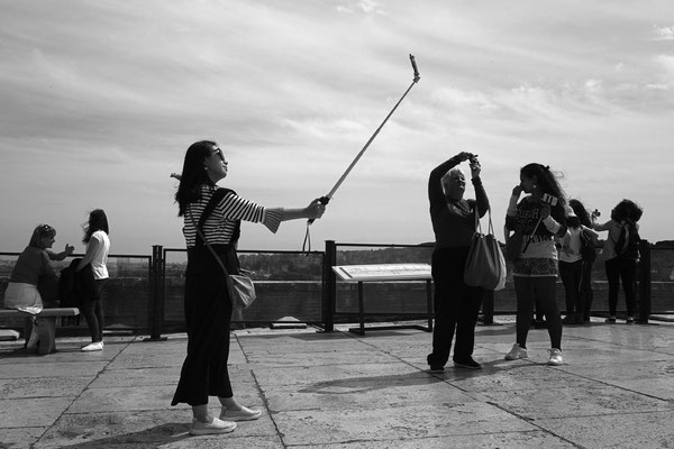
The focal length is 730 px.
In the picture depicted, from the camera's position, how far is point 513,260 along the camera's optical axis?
6.90 m

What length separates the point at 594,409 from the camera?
4754mm

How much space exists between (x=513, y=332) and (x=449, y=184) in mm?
3966

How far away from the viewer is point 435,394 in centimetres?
535

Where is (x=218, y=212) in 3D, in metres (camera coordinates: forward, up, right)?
(4.31, 0.07, -0.70)

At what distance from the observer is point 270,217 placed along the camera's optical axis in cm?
425

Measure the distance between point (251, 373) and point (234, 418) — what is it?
6.25 ft

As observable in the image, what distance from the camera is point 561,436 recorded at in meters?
4.10

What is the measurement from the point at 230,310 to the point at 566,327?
7042 mm

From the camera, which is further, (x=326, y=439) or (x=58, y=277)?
(x=58, y=277)

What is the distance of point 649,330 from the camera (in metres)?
9.82

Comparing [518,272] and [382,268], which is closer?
[518,272]

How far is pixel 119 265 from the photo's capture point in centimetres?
985

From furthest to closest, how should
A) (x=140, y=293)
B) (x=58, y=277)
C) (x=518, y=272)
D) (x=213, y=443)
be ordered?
(x=140, y=293), (x=58, y=277), (x=518, y=272), (x=213, y=443)

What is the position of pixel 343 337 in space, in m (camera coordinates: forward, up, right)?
(9.63, -1.49, 0.08)

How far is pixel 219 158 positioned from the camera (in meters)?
4.48

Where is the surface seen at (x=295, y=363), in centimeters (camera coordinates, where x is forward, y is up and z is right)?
(713, -135, -40)

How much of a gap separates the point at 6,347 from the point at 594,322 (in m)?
8.18

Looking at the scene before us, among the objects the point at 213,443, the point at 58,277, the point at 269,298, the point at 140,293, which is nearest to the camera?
the point at 213,443

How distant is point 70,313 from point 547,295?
520 cm

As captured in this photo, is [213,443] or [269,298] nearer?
[213,443]

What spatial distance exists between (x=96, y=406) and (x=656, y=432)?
3656 mm

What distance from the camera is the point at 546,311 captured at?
6.79 metres
